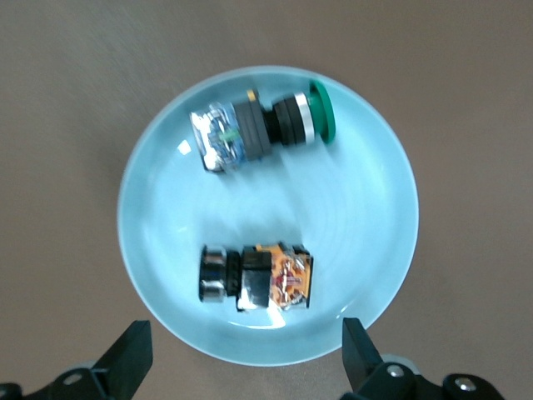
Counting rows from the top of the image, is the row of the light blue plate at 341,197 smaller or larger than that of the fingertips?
smaller
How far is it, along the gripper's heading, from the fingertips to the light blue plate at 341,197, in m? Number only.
0.056
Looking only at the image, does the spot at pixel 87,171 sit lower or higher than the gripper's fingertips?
higher
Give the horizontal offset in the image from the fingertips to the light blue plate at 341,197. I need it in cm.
5.8 right
